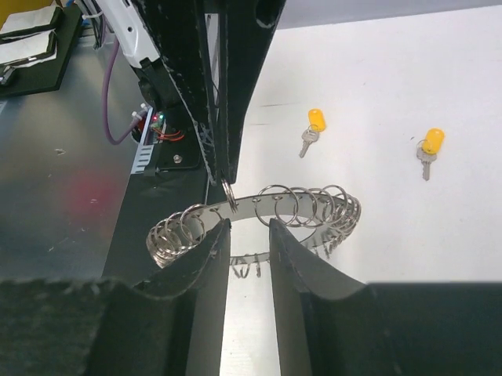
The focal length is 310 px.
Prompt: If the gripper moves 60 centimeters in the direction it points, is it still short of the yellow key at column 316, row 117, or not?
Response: Nope.

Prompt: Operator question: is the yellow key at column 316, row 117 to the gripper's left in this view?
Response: Nope.

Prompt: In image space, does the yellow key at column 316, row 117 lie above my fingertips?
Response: Yep.

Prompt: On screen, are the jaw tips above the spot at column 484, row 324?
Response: Yep.

